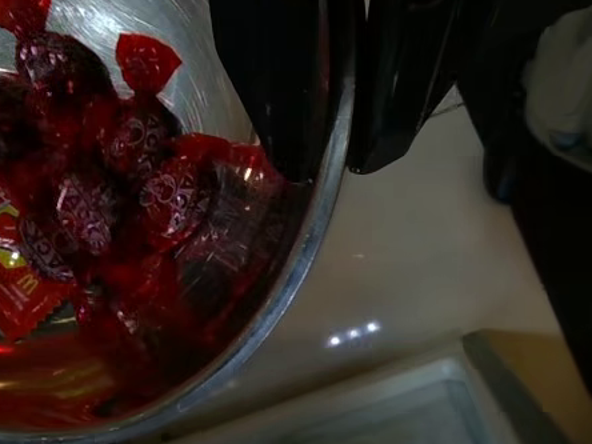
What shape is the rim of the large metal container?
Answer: Round and curved
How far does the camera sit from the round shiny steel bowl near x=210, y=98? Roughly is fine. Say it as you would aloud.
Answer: Five inches.
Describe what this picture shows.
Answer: A black gripper reaches over the edge of a shiny metal bowl holding red-wrapped candies, which sits on a pale, glossy surface.
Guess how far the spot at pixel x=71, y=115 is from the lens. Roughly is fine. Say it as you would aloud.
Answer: Six inches.
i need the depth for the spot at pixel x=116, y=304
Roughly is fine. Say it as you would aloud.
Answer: Six inches.
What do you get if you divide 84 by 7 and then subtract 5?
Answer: Seven
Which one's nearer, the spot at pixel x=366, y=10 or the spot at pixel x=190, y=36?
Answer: The spot at pixel x=366, y=10.
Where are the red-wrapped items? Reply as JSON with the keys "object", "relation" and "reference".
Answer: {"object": "red-wrapped items", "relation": "in", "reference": "metal bowl"}
